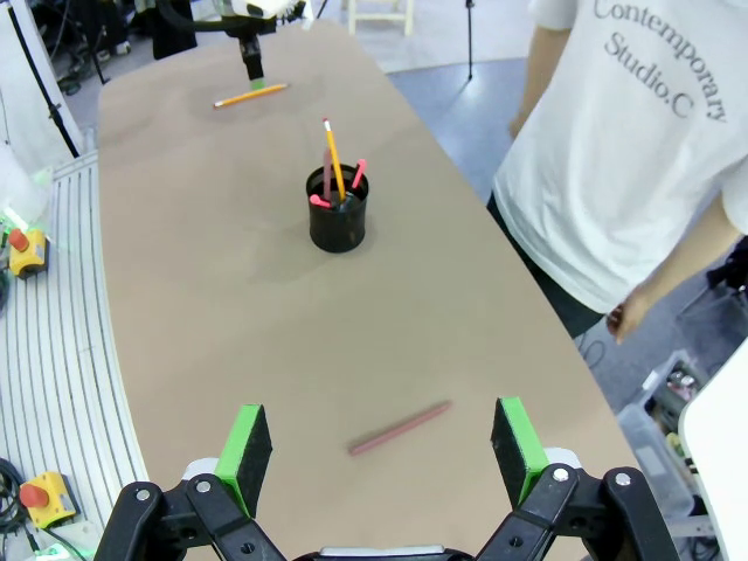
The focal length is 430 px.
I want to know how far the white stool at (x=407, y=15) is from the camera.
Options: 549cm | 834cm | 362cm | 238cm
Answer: 238cm
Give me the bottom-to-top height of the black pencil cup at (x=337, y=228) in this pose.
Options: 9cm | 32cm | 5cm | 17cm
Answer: 9cm
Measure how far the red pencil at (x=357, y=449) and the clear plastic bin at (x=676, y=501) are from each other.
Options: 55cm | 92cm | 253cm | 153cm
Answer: 153cm
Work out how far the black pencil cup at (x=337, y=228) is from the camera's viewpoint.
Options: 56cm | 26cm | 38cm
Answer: 56cm
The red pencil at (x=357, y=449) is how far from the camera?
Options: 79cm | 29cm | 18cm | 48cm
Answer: 48cm
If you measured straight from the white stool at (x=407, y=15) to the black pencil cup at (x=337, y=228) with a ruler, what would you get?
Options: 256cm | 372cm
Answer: 256cm
